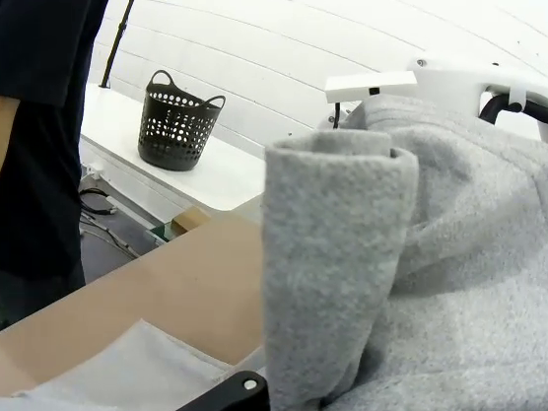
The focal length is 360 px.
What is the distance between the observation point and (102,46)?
2057mm

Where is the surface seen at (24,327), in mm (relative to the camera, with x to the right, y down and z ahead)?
(-319, 153, 356)

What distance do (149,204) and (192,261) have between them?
169.4 cm

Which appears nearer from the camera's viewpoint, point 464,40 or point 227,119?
point 464,40

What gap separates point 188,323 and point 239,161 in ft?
2.79

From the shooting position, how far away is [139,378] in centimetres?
37.5

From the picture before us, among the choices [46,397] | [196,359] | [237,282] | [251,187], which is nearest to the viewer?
[46,397]

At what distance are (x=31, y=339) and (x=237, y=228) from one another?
0.52 metres

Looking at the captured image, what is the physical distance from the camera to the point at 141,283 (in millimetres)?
531

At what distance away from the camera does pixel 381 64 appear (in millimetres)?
1593

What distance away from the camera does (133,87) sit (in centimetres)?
203.5

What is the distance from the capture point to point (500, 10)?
133.7 centimetres

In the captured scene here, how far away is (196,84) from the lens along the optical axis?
1.89 meters

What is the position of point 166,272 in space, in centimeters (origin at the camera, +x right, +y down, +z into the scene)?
(-18.3, 11.3, 57.8)

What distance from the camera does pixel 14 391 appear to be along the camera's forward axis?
27.6cm

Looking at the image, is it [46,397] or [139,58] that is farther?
[139,58]

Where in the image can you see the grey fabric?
(425, 280)

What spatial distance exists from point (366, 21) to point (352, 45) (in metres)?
0.15
